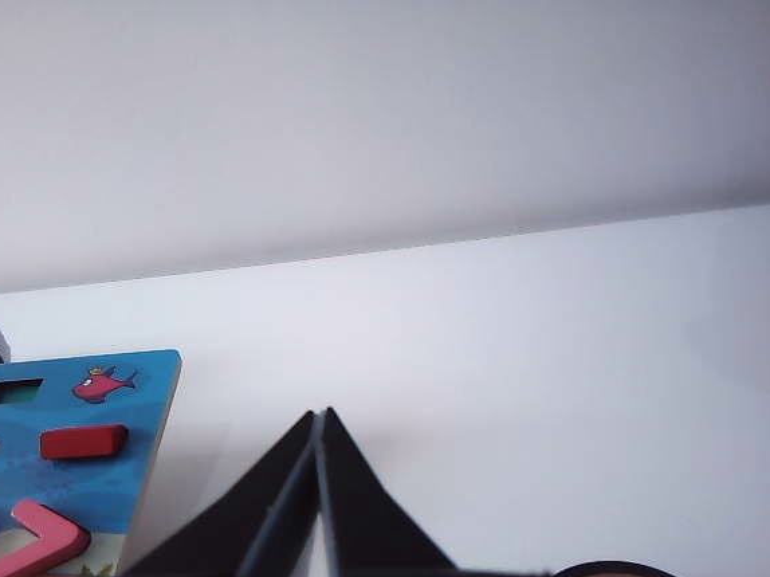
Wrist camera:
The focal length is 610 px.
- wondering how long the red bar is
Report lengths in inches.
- 1.3 inches.
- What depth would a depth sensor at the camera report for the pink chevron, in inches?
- 8.5 inches.
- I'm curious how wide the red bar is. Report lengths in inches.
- 0.5 inches.
